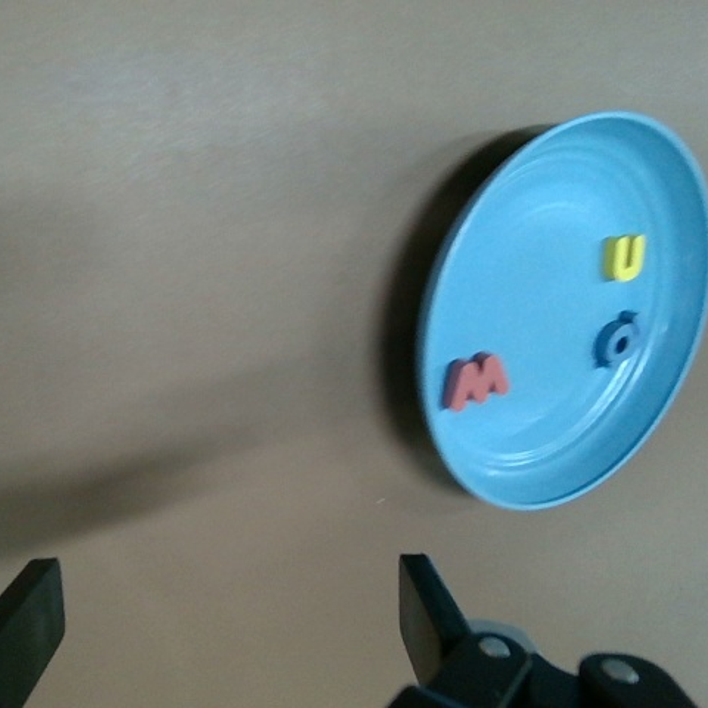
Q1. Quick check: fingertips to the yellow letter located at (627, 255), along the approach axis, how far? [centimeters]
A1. Approximately 14.7 centimeters.

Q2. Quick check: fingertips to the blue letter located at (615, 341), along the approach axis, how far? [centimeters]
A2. Approximately 15.2 centimeters.

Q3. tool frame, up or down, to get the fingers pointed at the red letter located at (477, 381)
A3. For pointing at the red letter located at (477, 381), the required vertical shift in the gripper frame is up.

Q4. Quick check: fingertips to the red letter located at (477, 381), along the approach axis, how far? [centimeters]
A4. Approximately 11.6 centimeters.

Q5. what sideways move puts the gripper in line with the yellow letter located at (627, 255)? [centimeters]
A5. From here, 20.2 centimeters to the right.

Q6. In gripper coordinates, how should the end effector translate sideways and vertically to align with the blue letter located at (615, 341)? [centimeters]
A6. Shift 20.2 centimeters to the right and 5.1 centimeters up.

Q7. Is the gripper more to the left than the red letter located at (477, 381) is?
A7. yes

